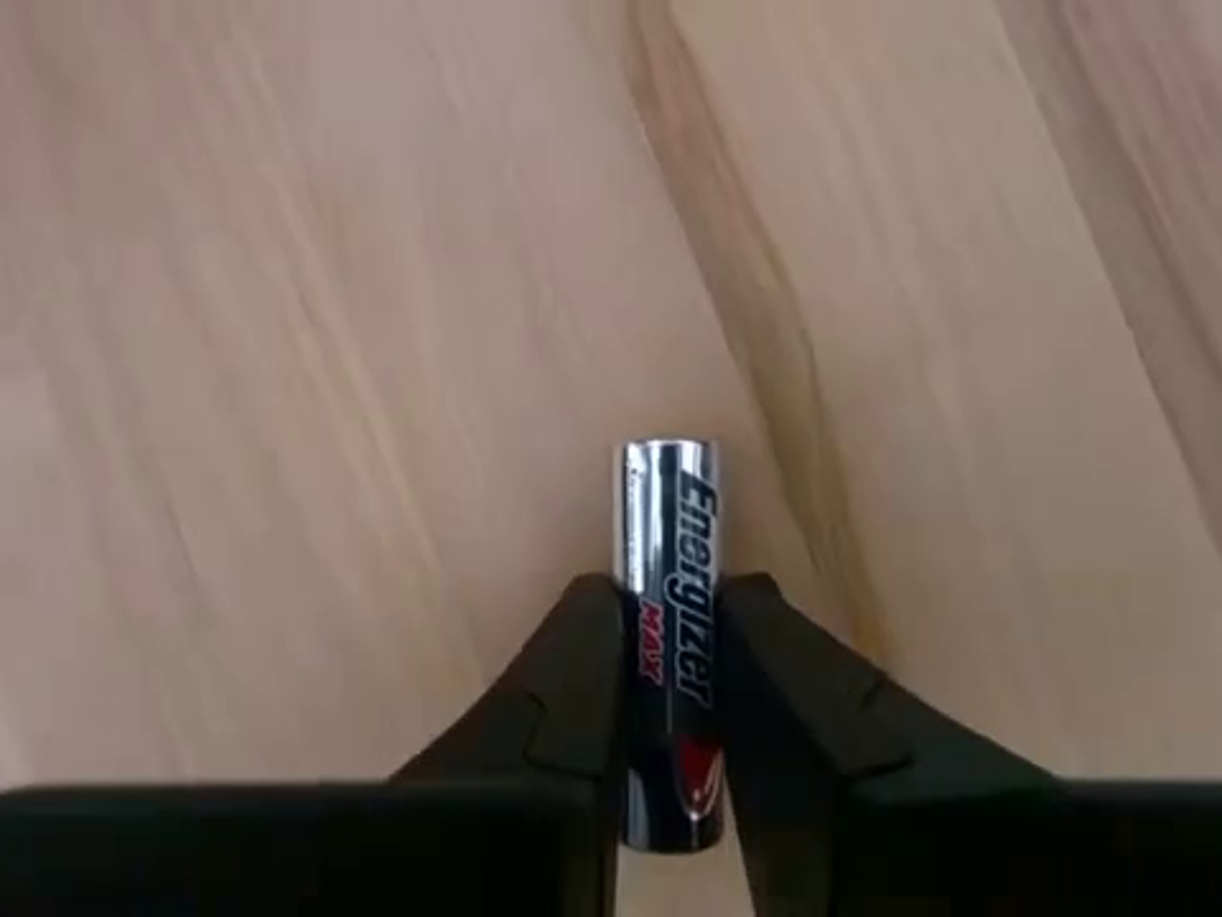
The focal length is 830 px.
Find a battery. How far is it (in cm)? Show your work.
Pixel: (668, 497)
Opposite edges: (668, 439), (668, 852)
Span in the image = 852 − 439 = 413 px
Physical span ≈ 3.9 cm
Depth = focal length × physical span / span in the image = 830 × 3.9 / 413 = 7.8 cm
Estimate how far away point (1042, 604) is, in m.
0.08
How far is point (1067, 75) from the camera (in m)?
0.08
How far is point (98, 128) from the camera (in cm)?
9.2
